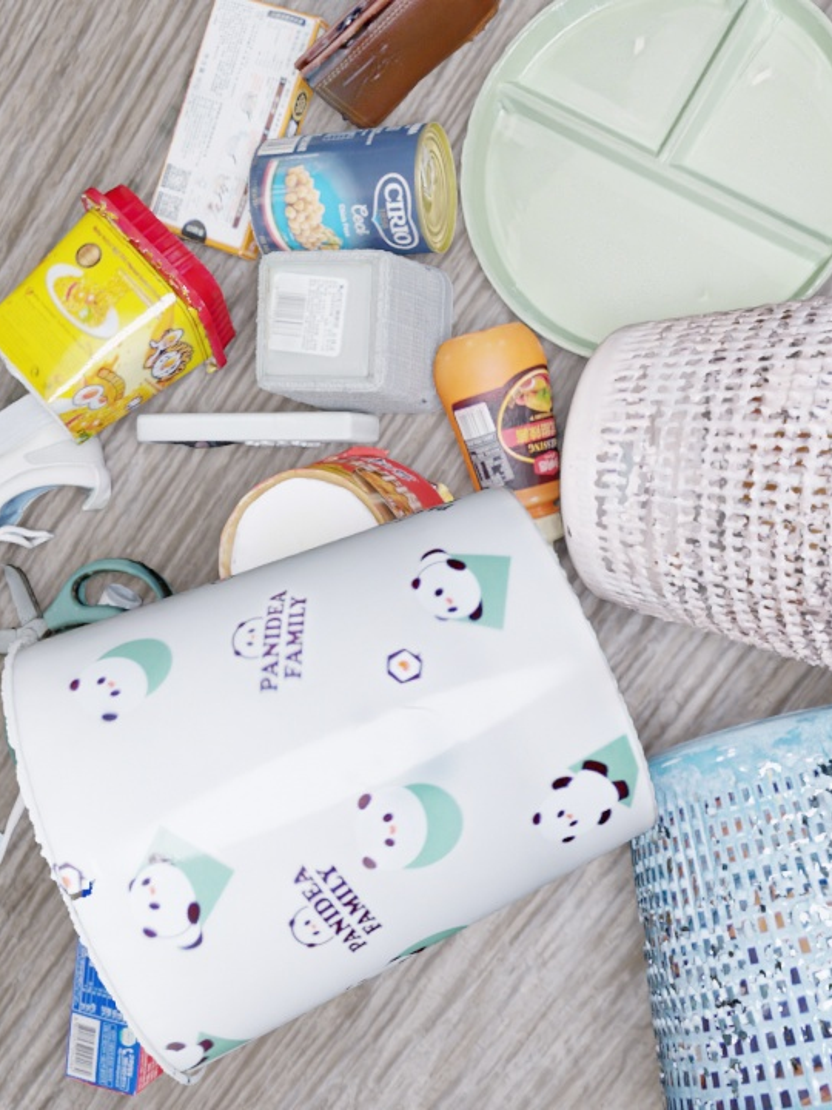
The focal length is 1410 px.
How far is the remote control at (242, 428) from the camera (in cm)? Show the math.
Opposite edges: (136, 428), (380, 428)
Actual span across the view ~ 15.3 cm
Span in the image = 380 - 136 = 244 px
Depth = focal length * actual span / span in the image = 1410 * 15.3 / 244 = 88.4 cm
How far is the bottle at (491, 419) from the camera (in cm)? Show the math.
Opposite edges: (493, 327), (549, 542)
Actual span across the view ~ 13.1 cm
Span in the image = sqrt((549 - 493)**2 + (542 - 327)**2) = 222 px
Depth = focal length * actual span / span in the image = 1410 * 13.1 / 222 = 83.2 cm
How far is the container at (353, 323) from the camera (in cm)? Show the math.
Opposite edges: (256, 331), (451, 331)
Actual span across the view ~ 11.5 cm
Span in the image = 451 - 256 = 195 px
Depth = focal length * actual span / span in the image = 1410 * 11.5 / 195 = 83.2 cm
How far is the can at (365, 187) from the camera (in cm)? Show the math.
Opposite edges: (248, 187), (457, 187)
Actual span across the view ~ 12.5 cm
Span in the image = 457 - 248 = 209 px
Depth = focal length * actual span / span in the image = 1410 * 12.5 / 209 = 84.3 cm
